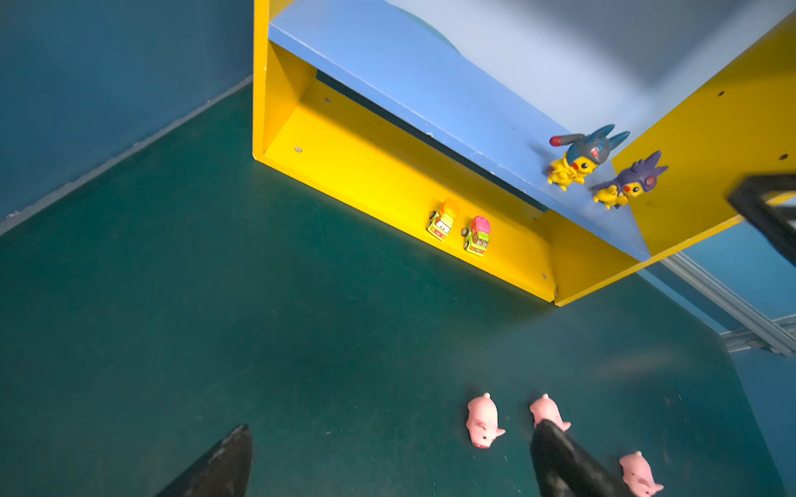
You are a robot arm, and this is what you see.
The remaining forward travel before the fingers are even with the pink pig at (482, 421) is 5.0 inches.
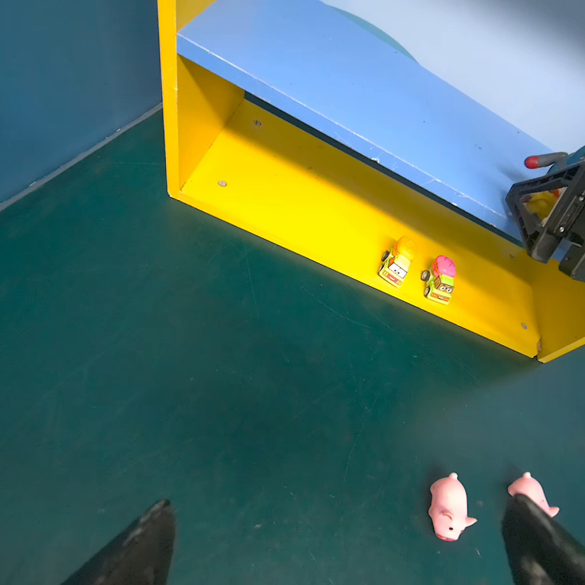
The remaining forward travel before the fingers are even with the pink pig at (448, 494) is 4.9 inches.
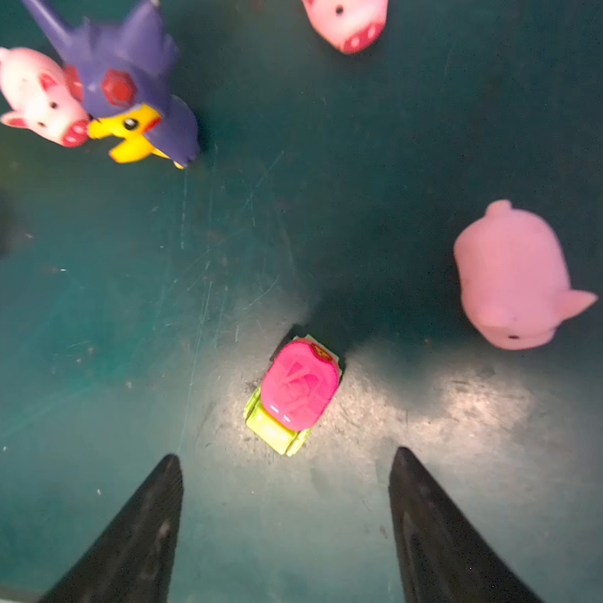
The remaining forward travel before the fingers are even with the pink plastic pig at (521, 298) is 1.3 inches.
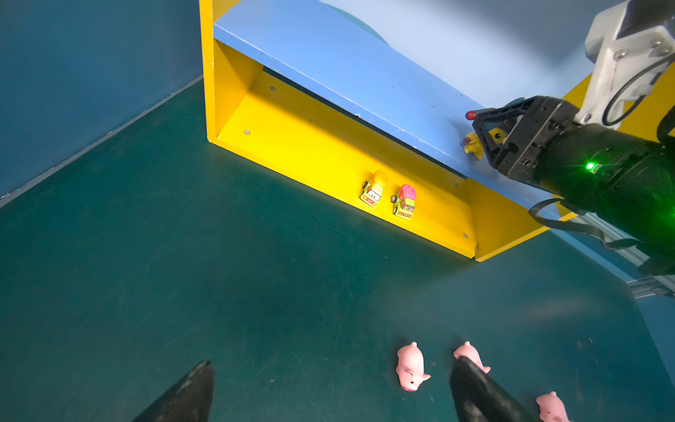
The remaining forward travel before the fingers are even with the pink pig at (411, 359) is 4.8 inches.
